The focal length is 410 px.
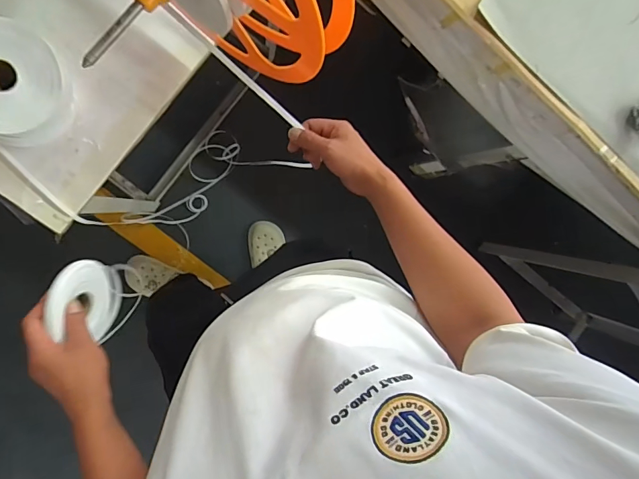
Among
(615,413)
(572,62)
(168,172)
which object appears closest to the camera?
(615,413)

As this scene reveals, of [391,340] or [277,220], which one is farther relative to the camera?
[277,220]

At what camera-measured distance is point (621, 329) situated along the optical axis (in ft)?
3.940

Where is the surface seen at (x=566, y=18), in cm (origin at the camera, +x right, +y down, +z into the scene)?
(37.4, -33.5, 64.3)

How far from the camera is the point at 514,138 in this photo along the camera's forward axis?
80.0 cm

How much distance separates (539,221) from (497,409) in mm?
1135

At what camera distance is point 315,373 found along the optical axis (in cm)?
29.3

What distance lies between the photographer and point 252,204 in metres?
1.426

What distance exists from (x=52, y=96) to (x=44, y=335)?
0.962ft

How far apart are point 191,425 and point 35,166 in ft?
1.565

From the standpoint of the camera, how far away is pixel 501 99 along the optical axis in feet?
2.375

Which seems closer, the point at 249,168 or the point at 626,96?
the point at 626,96

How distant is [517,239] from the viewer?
135.4 centimetres

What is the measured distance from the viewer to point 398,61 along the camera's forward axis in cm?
130.9

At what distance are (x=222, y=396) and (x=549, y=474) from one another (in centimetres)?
22.2

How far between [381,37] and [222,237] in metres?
0.843

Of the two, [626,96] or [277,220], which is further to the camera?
[277,220]

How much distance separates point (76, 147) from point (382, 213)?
456mm

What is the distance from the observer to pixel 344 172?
516 mm

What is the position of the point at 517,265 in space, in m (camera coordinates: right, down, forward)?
(0.611, 0.080, 1.310)

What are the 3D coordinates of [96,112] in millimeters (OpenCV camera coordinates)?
(-330, -189, 603)

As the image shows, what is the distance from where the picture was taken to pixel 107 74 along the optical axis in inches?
23.61

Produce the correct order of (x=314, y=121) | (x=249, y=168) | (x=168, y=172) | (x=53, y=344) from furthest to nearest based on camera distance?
(x=249, y=168) → (x=168, y=172) → (x=314, y=121) → (x=53, y=344)
